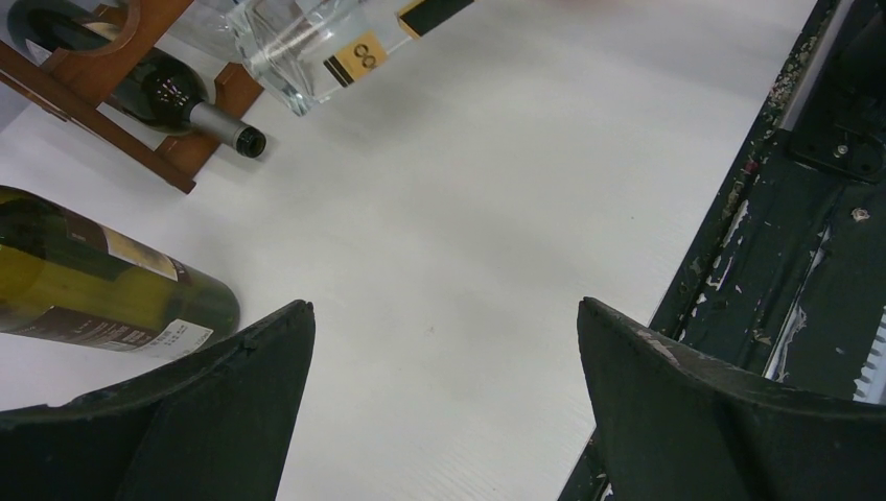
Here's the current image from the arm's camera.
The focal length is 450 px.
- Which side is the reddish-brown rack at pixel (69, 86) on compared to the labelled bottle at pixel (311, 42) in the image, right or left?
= left
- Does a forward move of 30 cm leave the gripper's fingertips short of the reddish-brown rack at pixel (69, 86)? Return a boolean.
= False
